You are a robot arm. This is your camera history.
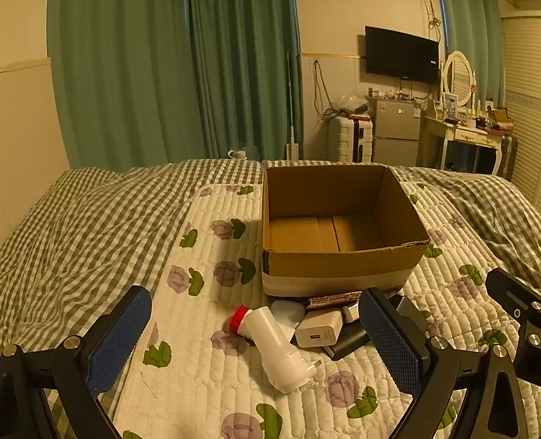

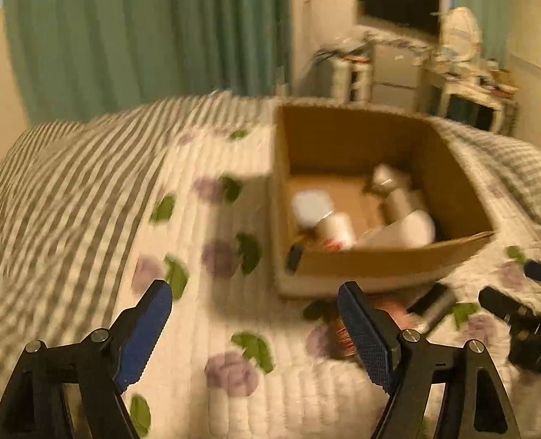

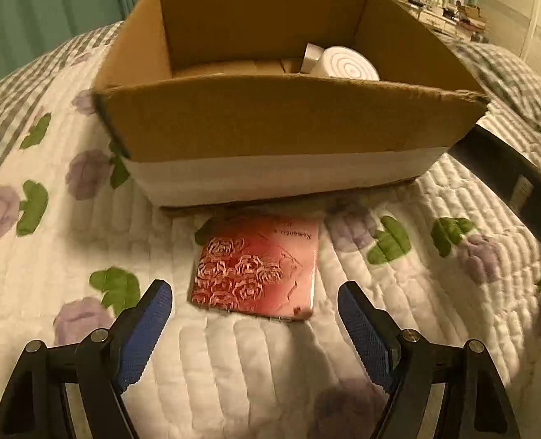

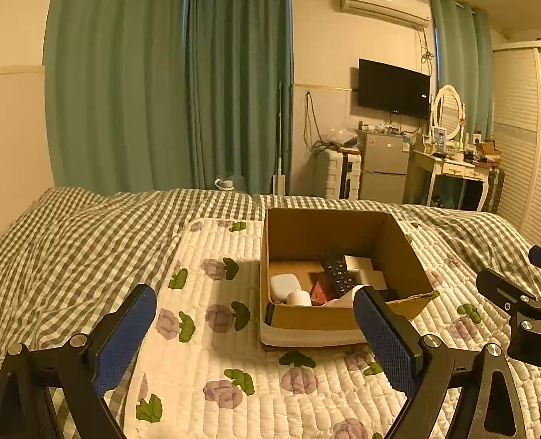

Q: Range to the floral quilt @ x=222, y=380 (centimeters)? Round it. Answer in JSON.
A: {"result_cm": 25}
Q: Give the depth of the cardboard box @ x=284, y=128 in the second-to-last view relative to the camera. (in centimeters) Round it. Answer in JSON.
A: {"result_cm": 10}
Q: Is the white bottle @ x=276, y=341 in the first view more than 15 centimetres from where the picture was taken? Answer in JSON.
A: {"result": true}
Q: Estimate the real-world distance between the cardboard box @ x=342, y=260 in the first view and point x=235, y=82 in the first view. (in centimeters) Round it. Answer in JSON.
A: {"result_cm": 217}
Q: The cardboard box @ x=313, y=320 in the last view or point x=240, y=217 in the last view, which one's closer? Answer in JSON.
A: {"result": "cardboard box @ x=313, y=320 in the last view"}
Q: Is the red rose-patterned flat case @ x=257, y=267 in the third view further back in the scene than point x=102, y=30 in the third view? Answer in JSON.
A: {"result": false}
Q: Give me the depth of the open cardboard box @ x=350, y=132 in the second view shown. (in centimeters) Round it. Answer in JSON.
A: {"result_cm": 30}
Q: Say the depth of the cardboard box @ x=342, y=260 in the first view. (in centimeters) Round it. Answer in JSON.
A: {"result_cm": 28}
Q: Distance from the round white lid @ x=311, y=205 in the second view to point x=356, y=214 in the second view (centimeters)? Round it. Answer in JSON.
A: {"result_cm": 6}
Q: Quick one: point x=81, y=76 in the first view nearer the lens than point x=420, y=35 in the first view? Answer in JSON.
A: {"result": true}
